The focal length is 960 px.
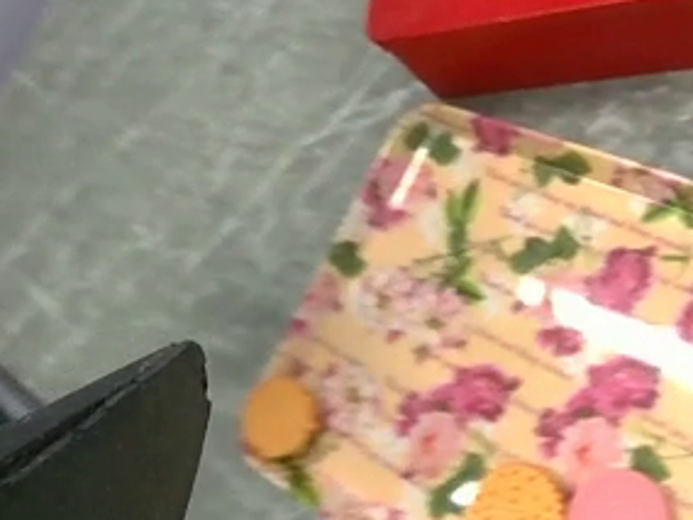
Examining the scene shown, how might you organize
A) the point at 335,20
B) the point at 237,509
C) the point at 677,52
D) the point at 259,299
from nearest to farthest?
the point at 677,52, the point at 237,509, the point at 259,299, the point at 335,20

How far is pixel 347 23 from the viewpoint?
60.2cm

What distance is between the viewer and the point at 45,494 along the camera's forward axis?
0.348 feet

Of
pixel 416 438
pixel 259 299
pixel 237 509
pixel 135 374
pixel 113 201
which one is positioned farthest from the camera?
pixel 113 201

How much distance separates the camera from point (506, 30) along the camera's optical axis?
17.55 inches

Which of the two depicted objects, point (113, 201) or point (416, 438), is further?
point (113, 201)

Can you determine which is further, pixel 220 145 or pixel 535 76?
pixel 220 145

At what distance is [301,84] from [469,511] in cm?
29.9

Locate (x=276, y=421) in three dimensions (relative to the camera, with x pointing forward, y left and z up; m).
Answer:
(0.499, 0.034, -0.081)

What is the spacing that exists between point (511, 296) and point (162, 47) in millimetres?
364

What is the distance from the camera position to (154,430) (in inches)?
5.30

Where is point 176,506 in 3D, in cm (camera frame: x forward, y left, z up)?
(14.3, 2.4, -3.5)

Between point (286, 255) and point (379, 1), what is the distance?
15.6 centimetres

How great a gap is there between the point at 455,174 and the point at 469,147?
1.6 cm

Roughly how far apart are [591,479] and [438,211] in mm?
169

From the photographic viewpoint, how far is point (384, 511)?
461 mm

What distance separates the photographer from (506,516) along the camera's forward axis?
1.344 feet

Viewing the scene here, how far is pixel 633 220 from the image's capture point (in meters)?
0.43

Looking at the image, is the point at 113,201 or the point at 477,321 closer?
the point at 477,321

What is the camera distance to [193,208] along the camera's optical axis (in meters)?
0.62

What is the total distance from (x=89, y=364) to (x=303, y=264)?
169 millimetres

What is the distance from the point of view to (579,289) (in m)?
0.44

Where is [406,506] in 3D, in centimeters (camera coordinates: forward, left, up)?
(45.4, -2.9, -11.6)
